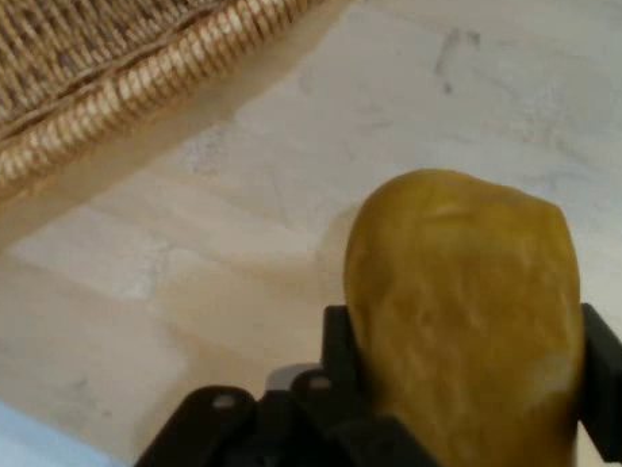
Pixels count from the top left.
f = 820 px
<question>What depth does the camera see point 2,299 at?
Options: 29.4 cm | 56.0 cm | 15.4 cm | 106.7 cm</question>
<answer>29.4 cm</answer>
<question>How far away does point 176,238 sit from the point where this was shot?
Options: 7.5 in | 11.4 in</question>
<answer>11.4 in</answer>
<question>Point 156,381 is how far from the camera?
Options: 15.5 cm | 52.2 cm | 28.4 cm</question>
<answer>28.4 cm</answer>
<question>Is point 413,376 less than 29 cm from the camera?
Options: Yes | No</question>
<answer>Yes</answer>
